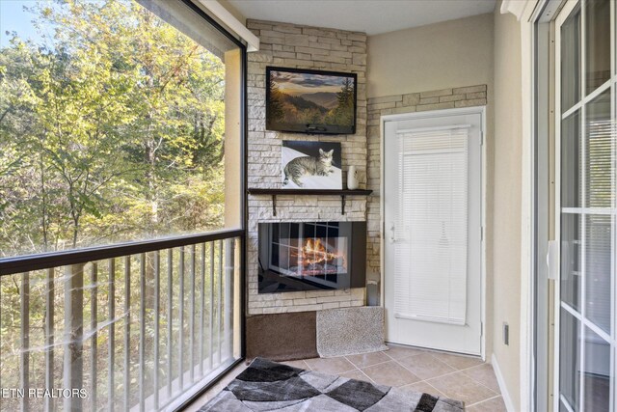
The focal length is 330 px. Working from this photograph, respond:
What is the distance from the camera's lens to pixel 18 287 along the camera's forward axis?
1.24 m

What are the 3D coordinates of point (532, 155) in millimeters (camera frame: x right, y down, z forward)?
(1022, -229, 1494)

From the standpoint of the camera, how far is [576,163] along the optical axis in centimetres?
122

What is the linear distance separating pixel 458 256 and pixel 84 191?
262 centimetres

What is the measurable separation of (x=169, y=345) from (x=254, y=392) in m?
0.62

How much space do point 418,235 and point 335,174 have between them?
0.89 metres

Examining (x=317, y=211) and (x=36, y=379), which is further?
(x=317, y=211)

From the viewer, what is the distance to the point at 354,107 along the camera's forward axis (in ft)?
9.21

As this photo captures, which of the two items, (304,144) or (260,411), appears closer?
(260,411)

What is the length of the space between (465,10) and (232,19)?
5.84 feet

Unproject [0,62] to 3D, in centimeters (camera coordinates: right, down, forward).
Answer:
(-111, -52, 118)

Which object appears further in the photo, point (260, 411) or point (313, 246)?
point (313, 246)

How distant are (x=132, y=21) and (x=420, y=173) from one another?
2.27 m

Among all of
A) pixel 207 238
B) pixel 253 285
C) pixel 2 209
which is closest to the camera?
pixel 2 209

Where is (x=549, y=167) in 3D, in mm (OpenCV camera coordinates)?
(1068, -171, 1448)

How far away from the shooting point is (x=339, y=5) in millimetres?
2486

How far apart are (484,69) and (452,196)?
3.37 ft

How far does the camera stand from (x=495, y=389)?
219cm

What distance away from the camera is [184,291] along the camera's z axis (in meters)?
2.15

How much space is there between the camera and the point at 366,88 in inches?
114

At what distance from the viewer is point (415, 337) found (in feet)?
9.31

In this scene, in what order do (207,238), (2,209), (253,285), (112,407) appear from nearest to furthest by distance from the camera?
(2,209) → (112,407) → (207,238) → (253,285)

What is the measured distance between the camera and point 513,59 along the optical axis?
1.88 m
